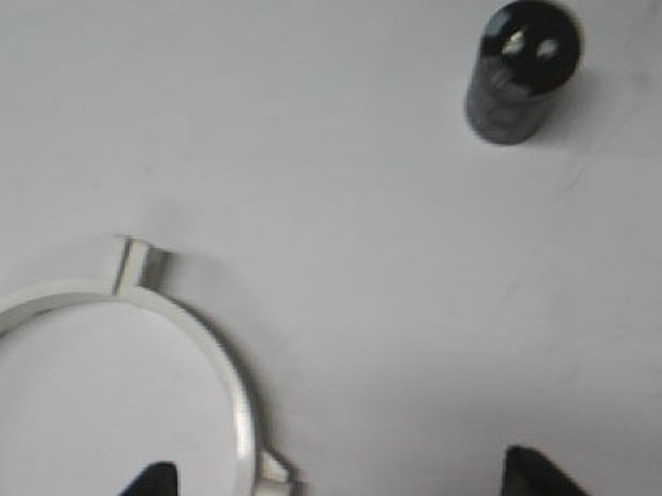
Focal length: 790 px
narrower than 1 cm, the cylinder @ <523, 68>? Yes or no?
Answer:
No.
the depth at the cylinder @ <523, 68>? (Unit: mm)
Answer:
235 mm.
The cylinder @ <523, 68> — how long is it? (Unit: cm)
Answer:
I'd say 5.2 cm.
